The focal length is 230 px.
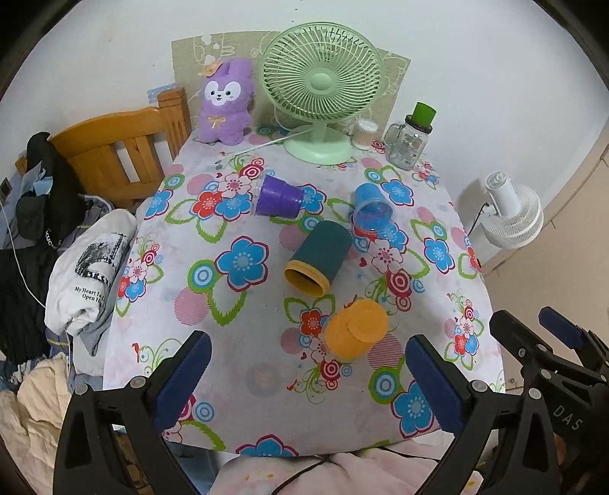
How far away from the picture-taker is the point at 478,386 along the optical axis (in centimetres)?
6.1

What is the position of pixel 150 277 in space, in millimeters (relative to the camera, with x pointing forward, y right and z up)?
(322, -257, -20)

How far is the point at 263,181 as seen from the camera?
0.355 meters

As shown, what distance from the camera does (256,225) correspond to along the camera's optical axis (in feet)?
1.306

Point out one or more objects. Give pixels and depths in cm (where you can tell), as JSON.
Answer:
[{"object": "green desk fan", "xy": [321, 89], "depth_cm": 31.3}, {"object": "wooden chair", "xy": [101, 166]}, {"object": "green cap", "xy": [424, 115], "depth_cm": 41.4}, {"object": "purple cup", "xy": [280, 196], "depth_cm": 36.5}, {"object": "dark teal cup", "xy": [320, 257], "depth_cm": 31.8}, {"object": "purple plush toy", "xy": [226, 105], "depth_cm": 42.3}]

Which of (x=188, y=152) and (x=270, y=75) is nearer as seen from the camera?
(x=270, y=75)

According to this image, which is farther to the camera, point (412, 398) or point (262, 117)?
point (262, 117)

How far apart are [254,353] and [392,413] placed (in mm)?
218

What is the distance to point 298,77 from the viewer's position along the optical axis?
0.979 ft

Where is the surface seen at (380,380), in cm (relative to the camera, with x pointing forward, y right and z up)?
(29.6, 10.6, -16.5)

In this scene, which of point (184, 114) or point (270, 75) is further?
point (184, 114)

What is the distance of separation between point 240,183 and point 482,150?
0.834 m

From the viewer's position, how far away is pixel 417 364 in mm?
93

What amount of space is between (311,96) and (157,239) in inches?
14.62

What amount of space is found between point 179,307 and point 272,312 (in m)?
0.142

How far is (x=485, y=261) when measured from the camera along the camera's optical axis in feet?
4.005

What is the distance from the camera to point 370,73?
0.287 meters

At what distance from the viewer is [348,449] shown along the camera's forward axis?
24.1 centimetres
